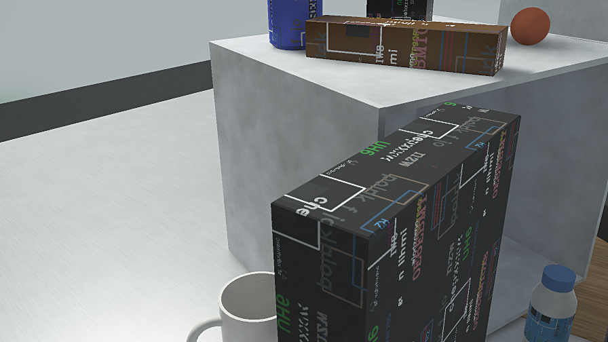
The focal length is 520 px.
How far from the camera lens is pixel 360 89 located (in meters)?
0.424

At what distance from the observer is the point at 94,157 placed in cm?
107.4

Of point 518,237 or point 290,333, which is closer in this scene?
point 290,333

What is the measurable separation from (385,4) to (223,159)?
0.278 metres

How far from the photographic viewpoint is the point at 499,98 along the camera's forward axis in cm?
70.7

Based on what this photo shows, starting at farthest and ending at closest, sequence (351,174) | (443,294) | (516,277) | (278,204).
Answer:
(516,277) → (443,294) → (351,174) → (278,204)

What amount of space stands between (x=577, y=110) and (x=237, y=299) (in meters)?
0.448

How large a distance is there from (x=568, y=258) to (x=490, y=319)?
0.161 meters

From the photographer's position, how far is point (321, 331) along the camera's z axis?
0.836 feet

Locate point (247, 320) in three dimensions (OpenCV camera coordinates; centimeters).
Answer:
(-5.1, 13.6, 47.4)

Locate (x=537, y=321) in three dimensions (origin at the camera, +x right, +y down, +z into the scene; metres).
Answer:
(0.240, 0.155, 0.535)

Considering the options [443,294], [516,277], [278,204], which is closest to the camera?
[278,204]

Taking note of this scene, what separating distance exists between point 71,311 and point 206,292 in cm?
16.2

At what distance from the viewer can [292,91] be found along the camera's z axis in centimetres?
48.1

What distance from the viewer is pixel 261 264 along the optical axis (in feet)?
2.138

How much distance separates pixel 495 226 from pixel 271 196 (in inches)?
10.56

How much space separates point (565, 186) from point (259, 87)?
0.405 m

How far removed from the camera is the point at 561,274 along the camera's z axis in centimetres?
52.2

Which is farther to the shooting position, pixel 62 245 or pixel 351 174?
pixel 62 245

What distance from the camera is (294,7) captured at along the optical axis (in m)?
0.546

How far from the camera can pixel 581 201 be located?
25.14 inches

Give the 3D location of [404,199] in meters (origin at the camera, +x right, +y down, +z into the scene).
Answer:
(0.047, 0.014, 0.245)
